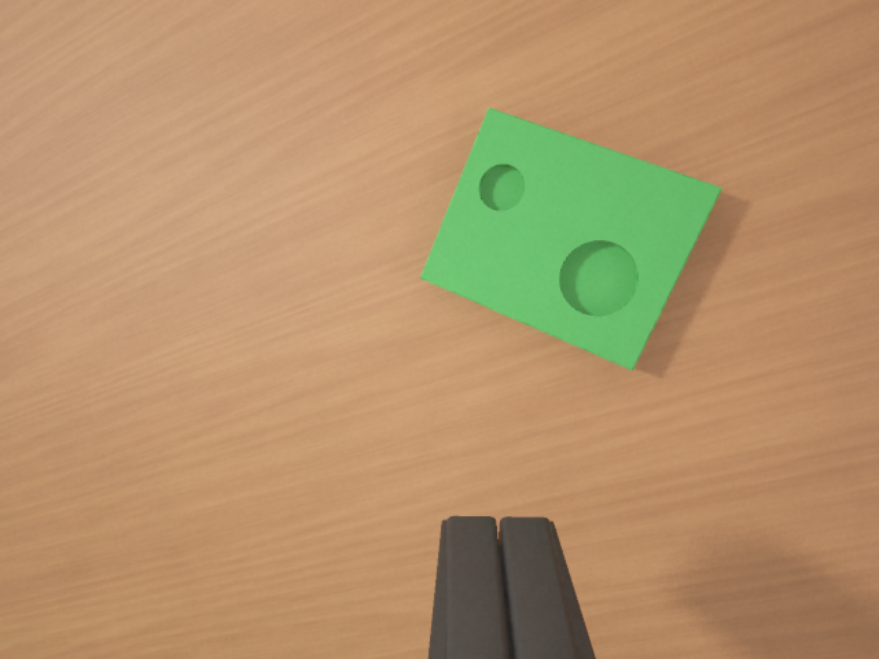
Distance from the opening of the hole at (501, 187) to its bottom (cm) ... 0.4
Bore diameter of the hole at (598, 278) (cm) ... 2.1
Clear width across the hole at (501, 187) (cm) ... 1.3
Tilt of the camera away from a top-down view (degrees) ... 15
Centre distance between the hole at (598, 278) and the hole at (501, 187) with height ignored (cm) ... 3.8
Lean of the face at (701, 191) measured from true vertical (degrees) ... 89
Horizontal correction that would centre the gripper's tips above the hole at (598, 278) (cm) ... 6.4
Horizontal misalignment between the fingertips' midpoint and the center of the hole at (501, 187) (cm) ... 8.7
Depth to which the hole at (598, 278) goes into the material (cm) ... 0.5
